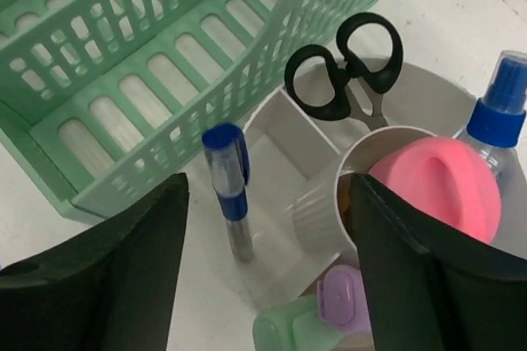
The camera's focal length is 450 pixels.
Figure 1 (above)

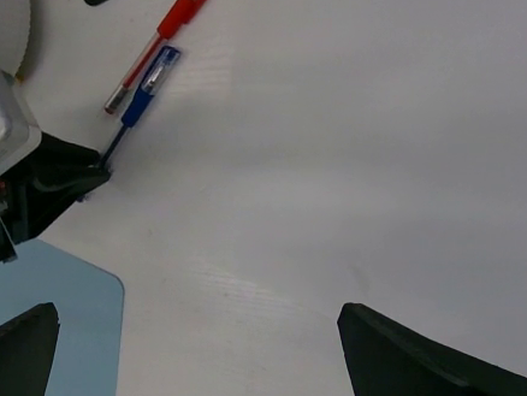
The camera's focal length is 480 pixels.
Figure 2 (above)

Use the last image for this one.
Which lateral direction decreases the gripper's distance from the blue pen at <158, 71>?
Left
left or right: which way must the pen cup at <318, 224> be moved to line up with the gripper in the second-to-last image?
Left
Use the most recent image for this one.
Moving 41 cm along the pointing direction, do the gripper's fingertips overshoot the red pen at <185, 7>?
Yes
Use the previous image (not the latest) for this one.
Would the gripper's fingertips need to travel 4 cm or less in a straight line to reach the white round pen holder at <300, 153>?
No
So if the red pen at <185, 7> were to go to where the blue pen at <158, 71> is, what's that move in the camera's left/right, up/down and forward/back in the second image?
1.9 cm left, 3.1 cm down and 2.4 cm forward
